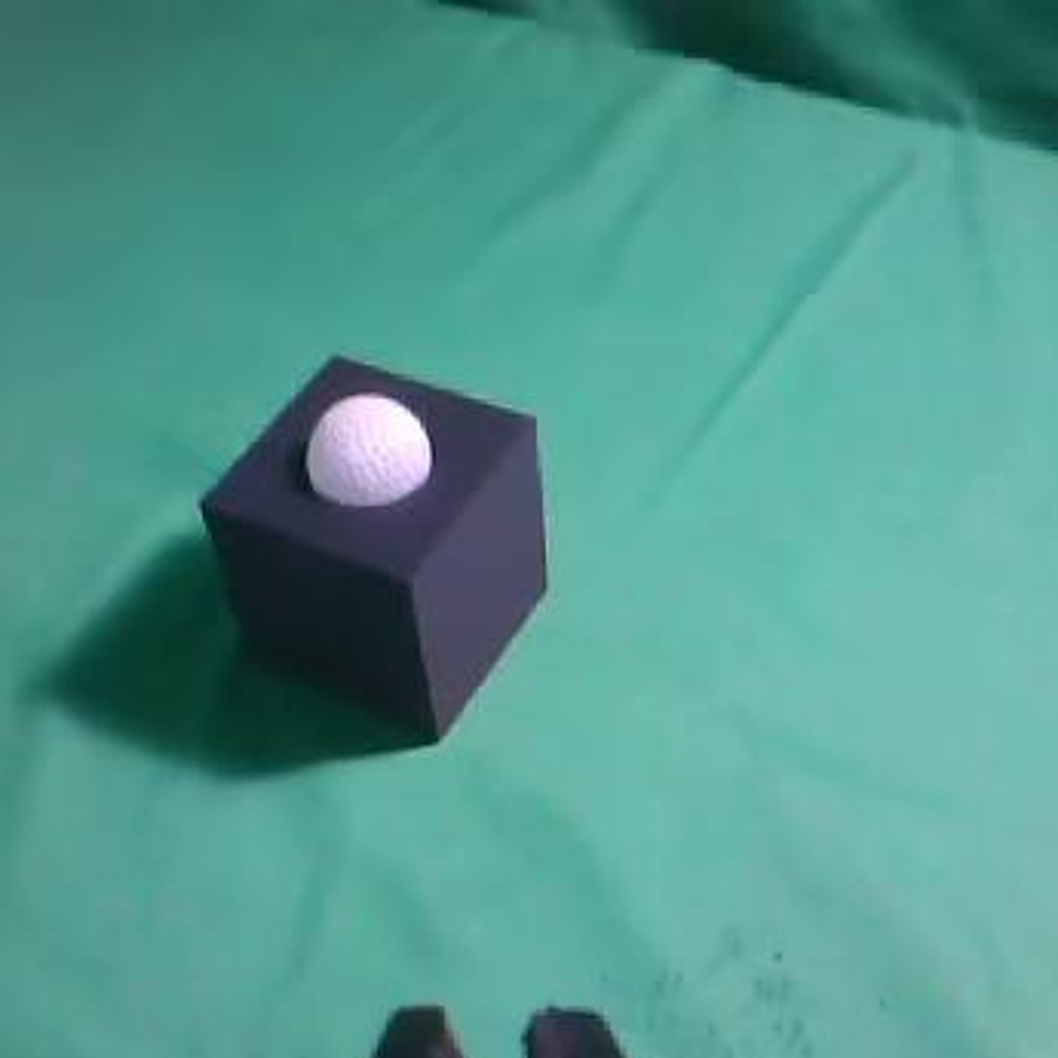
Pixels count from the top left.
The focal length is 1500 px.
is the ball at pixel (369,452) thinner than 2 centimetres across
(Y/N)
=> N
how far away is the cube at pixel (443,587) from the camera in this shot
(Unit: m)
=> 0.467
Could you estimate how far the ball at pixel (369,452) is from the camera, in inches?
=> 18.3
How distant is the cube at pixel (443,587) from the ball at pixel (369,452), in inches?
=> 1.9
